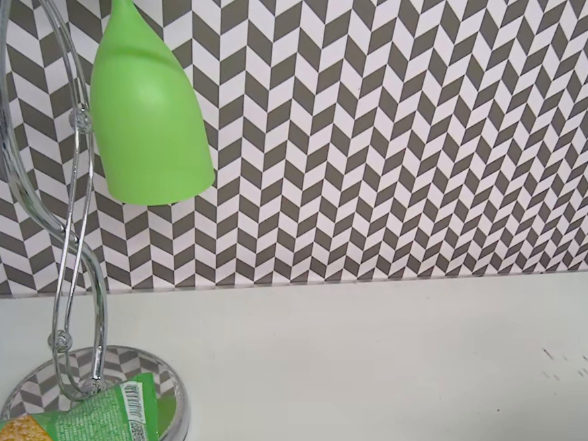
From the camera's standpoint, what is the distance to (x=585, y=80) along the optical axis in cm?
58.1

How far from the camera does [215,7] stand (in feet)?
1.461

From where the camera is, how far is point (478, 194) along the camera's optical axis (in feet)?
2.042

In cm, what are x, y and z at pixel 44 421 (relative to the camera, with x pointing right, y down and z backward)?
(-17.2, 13.1, -29.6)

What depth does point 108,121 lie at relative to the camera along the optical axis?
327 millimetres

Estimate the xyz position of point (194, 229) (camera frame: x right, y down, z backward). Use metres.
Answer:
(-0.113, 0.015, -0.538)

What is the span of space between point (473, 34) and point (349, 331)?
331 millimetres

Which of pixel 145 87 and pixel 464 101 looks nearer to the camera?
pixel 145 87

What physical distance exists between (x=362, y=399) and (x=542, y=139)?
401 millimetres

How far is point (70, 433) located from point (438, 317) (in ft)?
1.536

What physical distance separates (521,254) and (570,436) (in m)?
0.310

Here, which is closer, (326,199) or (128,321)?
(128,321)

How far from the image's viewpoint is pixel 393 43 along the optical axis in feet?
1.641

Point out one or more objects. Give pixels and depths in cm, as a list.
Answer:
- back wall (388,96): 52.6 cm

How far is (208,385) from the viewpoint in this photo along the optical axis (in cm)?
43.9

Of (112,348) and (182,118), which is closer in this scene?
(182,118)

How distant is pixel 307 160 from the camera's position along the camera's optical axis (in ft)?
1.757

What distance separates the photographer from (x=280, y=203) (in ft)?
1.810
